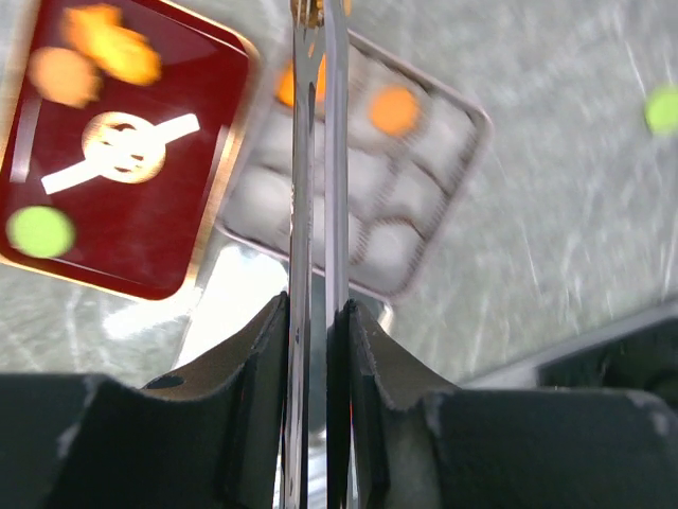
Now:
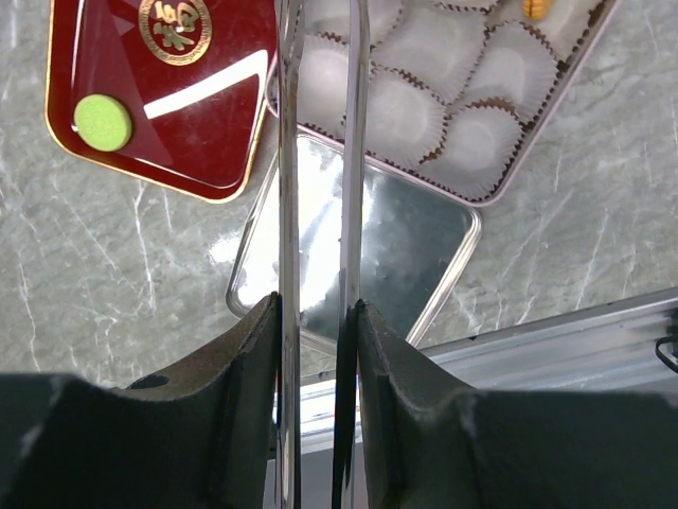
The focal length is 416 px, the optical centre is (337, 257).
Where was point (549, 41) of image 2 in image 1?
[436, 175]
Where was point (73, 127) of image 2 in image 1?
[7, 234]
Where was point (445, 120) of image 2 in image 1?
[364, 233]
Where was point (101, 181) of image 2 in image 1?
[32, 286]
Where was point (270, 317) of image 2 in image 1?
on the gripper
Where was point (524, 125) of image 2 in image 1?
[422, 235]
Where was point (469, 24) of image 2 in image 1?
[377, 160]
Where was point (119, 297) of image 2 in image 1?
hidden
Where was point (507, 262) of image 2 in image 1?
[416, 340]
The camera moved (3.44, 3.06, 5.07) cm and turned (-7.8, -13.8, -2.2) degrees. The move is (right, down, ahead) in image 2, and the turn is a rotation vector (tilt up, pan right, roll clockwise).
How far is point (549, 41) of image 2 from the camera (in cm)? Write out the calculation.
Match in image 1: (436, 175)
Lens distortion: small
With the camera's turn undone = (436, 175) rotated by (7.8, 13.8, 2.2) degrees = (562, 109)
Parallax in y = 109 − 41 = 68 px
Pixels from centre = 109 − 257 = -148 px
Depth = (focal length × move down − pixels from centre × move ahead) ÷ parallax = (416 × 3.06 − (-148) × 5.07) ÷ 68 = (1272.96 − (-750.36)) ÷ 68 = 2023.32 ÷ 68 = 29.8 cm
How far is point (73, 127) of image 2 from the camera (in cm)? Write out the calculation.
Match in image 1: (7, 234)
Lens distortion: small
With the camera's turn undone = (7, 234) rotated by (7.8, 13.8, 2.2) degrees = (144, 174)
Parallax in x = 144 − 73 = 71 px
Pixels from centre = 144 − 337 = -193 px
Depth = (focal length × move right − pixels from centre × move ahead) ÷ parallax = (416 × 3.44 − (-193) × 5.07) ÷ 71 = (1431.04 − (-978.51)) ÷ 71 = 2409.55 ÷ 71 = 33.9 cm
